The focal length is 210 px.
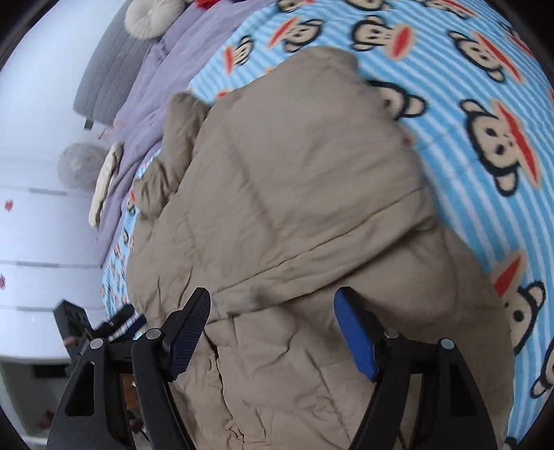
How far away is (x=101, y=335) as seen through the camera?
0.547 ft

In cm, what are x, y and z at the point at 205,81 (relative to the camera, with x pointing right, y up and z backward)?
(-11.9, 27.9, -29.5)

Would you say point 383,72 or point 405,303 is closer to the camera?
point 405,303

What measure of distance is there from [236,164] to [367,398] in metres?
0.197

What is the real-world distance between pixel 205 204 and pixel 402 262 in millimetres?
160

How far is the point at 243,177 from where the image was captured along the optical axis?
0.152 meters

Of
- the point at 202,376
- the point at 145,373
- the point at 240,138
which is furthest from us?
the point at 202,376

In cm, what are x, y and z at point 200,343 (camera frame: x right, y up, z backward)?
(-8.6, -12.9, -22.5)

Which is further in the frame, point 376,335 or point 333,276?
point 333,276

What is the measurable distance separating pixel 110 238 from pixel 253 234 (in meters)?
0.911

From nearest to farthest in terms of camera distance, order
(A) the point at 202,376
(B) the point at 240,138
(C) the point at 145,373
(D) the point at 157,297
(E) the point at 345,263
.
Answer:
(C) the point at 145,373 < (E) the point at 345,263 < (B) the point at 240,138 < (A) the point at 202,376 < (D) the point at 157,297

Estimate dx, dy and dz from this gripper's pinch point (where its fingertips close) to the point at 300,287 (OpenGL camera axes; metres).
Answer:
(0.017, 0.004, -0.002)

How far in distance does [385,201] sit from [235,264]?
11.2 centimetres

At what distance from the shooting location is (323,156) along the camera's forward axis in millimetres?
113

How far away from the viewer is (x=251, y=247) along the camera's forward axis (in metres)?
0.147

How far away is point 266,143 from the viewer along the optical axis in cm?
13.9

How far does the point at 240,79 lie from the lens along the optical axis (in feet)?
0.770

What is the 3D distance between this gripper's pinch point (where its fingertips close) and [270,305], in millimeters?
27

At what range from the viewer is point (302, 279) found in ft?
0.426

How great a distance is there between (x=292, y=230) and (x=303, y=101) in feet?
0.280

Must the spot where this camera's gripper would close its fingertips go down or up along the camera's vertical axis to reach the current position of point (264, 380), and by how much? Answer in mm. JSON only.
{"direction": "down", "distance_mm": 85}

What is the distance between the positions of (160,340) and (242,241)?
9.4 centimetres

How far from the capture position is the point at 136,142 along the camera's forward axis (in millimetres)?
504

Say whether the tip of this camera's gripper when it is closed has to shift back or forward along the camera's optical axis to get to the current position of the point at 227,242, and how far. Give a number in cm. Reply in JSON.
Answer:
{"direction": "forward", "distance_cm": 3.2}

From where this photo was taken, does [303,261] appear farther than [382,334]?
Yes

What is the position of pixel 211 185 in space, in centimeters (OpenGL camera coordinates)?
(-5.2, 4.4, -17.6)

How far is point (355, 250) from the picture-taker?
0.351ft
